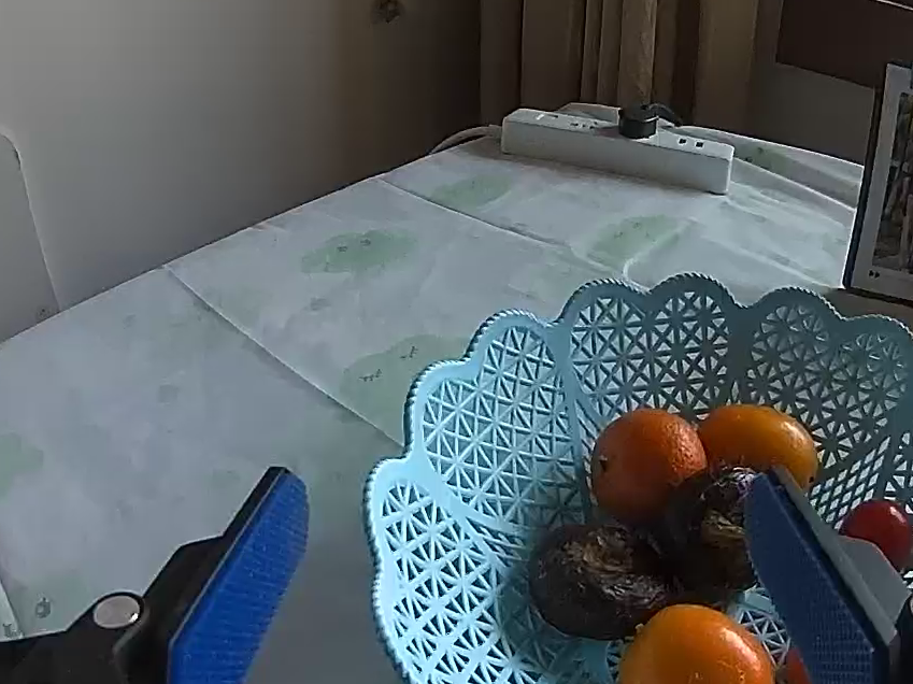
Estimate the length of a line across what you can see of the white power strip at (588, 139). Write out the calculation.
True size ≈ 18.5 cm
Opposite edges: (502, 123), (730, 167)
Apparent size = √((730 - 502)² + (167 - 123)²) = 232 px
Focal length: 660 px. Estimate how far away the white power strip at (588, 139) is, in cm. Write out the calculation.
Distance from the camera = focal length × true size / apparent size = 660 × 18.5 / 232 = 52.6 cm
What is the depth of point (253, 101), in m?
0.66
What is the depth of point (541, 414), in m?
0.22
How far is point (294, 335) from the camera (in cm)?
30.1
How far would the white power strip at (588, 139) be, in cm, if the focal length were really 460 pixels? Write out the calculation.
Distance from the camera = focal length × true size / apparent size = 460 × 18.5 / 232 = 36.7 cm
